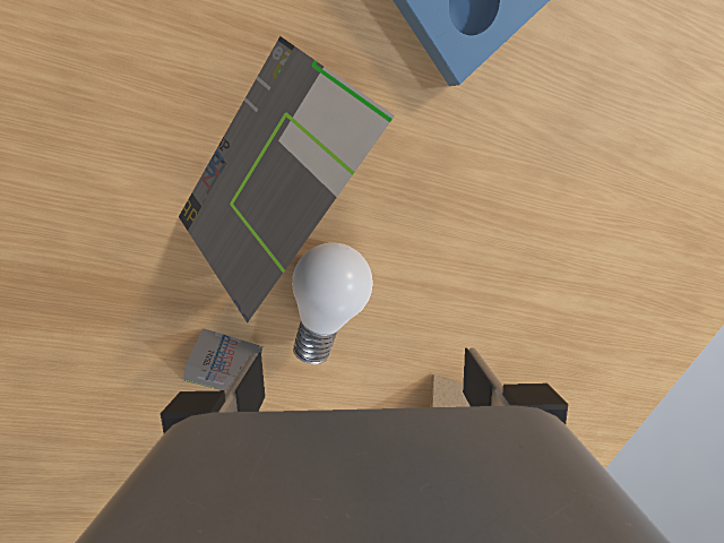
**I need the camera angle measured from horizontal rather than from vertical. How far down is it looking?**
About 63 deg

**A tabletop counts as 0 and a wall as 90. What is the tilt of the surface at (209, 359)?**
About 90 deg

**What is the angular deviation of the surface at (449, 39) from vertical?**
About 90 deg

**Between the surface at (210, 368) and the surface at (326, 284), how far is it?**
About 4 in

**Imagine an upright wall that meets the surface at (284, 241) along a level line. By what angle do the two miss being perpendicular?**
About 49 deg

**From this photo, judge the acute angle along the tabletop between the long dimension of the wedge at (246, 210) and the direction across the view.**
About 53 deg

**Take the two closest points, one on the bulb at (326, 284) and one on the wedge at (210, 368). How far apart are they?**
About 1 in

